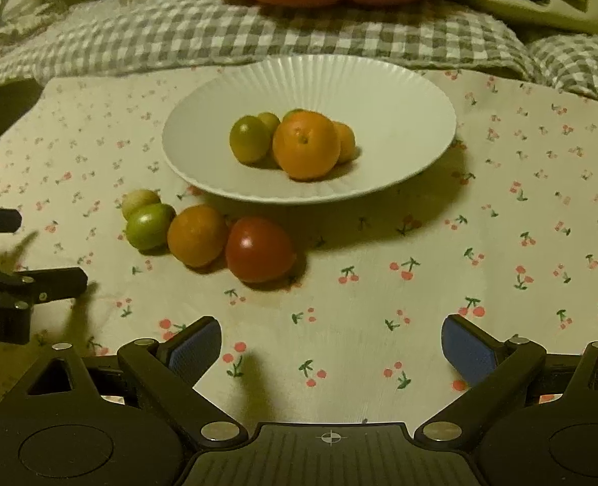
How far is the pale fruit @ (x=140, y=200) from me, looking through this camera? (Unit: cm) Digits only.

23.5

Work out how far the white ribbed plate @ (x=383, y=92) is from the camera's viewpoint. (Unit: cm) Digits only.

29.2

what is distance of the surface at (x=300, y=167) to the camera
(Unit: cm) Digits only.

21.8

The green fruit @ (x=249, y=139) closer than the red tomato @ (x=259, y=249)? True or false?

False

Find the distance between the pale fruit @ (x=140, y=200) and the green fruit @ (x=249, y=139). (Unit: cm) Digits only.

8.3

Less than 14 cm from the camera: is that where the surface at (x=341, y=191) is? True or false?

False

